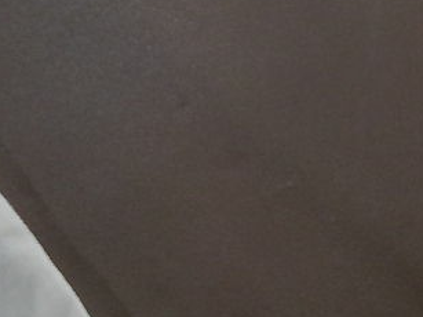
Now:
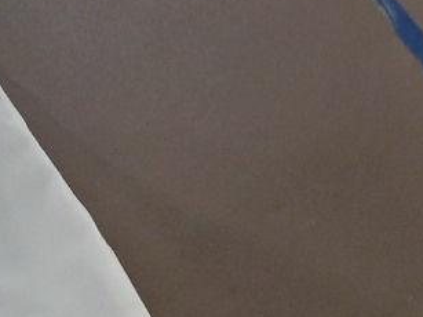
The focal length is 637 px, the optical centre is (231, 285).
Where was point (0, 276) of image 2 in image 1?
out of view
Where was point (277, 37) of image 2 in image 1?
out of view
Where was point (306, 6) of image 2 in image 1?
out of view
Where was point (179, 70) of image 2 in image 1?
out of view
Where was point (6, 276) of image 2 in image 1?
out of view
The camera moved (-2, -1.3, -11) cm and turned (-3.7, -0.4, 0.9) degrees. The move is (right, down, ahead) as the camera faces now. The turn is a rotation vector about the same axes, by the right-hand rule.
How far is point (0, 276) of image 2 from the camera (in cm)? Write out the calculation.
Same point in image 1: out of view, so can't triangulate
Estimated depth ≈ 29.4 cm
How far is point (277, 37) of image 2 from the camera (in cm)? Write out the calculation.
Same point in image 1: out of view, so can't triangulate
Estimated depth ≈ 30.1 cm
